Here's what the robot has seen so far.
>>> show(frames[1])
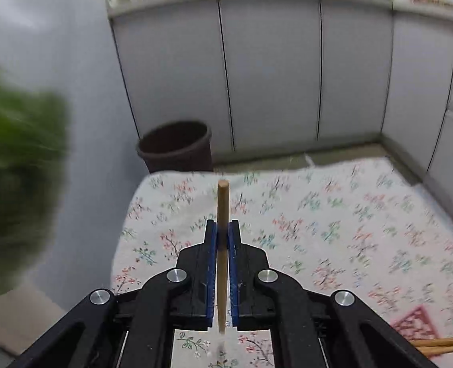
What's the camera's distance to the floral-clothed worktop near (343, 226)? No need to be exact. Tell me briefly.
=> Maybe 16 inches.
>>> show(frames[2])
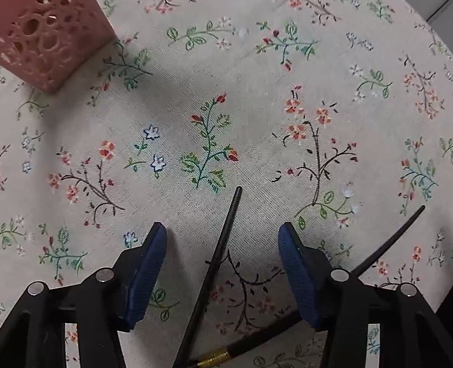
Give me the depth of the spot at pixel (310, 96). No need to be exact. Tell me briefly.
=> Looks like 5 inches.
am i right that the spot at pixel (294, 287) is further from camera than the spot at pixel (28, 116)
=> no
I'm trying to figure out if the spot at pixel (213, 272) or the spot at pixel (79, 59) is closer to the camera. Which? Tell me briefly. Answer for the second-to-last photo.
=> Going with the spot at pixel (213, 272).
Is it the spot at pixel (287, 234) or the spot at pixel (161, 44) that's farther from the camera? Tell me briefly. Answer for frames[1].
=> Looks like the spot at pixel (161, 44).
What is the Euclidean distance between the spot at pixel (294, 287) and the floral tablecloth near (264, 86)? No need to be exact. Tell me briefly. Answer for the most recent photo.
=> Close to 4 inches.
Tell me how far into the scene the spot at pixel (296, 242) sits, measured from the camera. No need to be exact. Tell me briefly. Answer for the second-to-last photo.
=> 16 inches from the camera.
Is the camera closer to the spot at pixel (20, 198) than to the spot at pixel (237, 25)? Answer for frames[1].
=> yes
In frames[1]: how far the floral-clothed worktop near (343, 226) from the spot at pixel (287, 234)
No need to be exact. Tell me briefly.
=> Best guess: 4 inches.
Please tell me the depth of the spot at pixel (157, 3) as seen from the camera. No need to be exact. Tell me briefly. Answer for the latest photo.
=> Somewhere near 5 inches.
